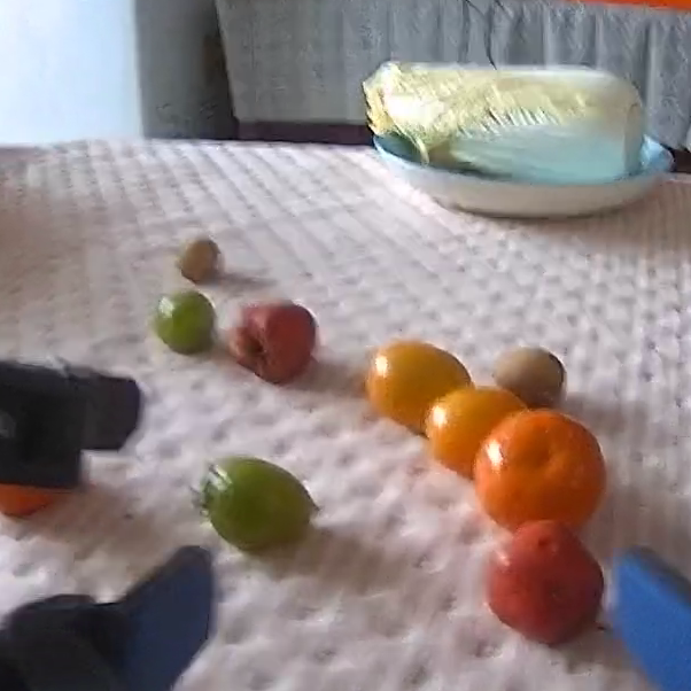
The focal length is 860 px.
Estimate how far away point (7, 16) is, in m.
1.742
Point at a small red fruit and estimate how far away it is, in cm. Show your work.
Location: (546, 581)
Opposite edges: (496, 617), (591, 553)
Apparent size = √((591 - 496)² + (617 - 553)²) = 115 px
True size ≈ 3.0 cm
Distance = focal length × true size / apparent size = 860 × 3.0 / 115 = 22.4 cm
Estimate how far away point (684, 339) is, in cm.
38.1
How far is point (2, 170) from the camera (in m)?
0.630
